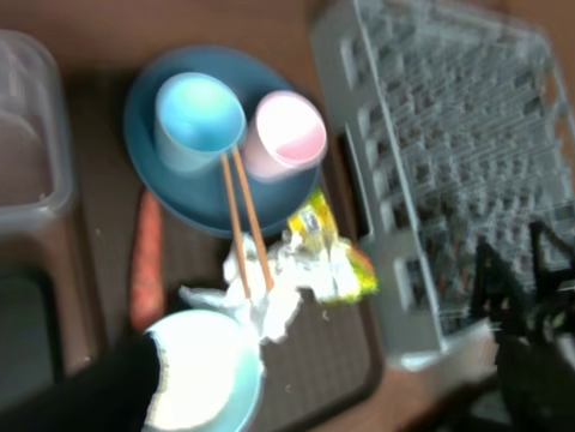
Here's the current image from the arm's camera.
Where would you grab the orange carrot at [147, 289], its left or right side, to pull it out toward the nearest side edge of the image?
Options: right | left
left
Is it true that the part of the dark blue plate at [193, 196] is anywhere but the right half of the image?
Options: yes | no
yes
